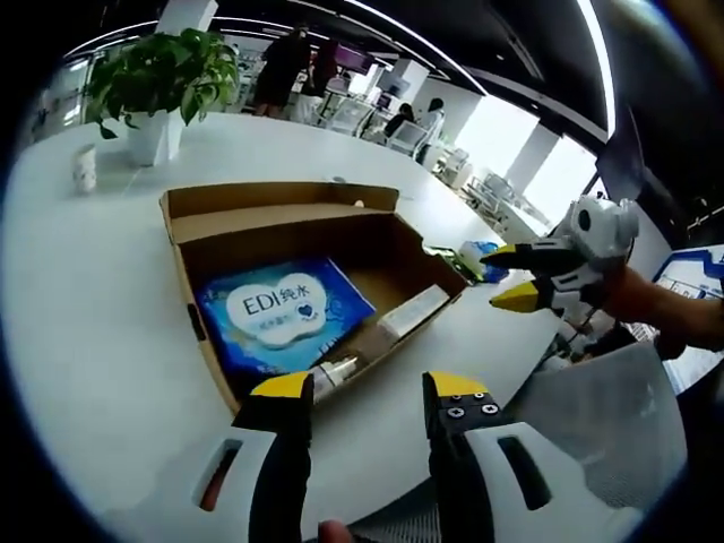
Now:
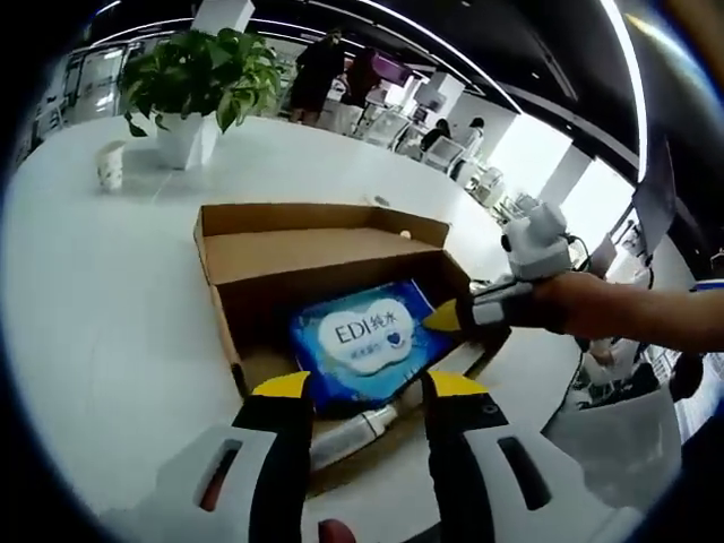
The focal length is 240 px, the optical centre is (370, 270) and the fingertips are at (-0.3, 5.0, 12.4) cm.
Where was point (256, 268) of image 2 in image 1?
[217, 229]
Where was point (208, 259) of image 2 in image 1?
[173, 227]
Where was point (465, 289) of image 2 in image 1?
[415, 247]
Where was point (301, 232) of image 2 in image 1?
[261, 208]
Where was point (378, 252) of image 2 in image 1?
[329, 215]
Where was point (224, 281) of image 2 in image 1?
[187, 240]
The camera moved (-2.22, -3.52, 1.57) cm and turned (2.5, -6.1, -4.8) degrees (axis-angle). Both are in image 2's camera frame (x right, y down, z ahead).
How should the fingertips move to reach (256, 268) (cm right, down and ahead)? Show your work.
In image 1: (217, 229)
Lens distortion: too large to triangulate
Estimated depth ≈ 18.2 cm
Right of the camera ≈ -9.5 cm
Down from the camera ≈ -0.1 cm
From the fingertips = (right, down, depth) − fingertips = (-9.5, -0.1, 18.2) − (-0.3, 5.0, 12.4) = (-9.2, -5.1, 5.8) cm
If I closed now, would that point be between the fingertips? no
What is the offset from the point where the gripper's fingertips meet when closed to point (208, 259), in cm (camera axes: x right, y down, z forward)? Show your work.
In image 1: (173, 227)
Lens distortion: too large to triangulate
Estimated depth ≈ 18.2 cm
Right of the camera ≈ -14.8 cm
Down from the camera ≈ -1.0 cm
From the fingertips = (right, down, depth) − fingertips = (-14.8, -1.0, 18.2) − (-0.3, 5.0, 12.4) = (-14.5, -6.0, 5.8) cm
If I closed now, would that point be between the fingertips? no
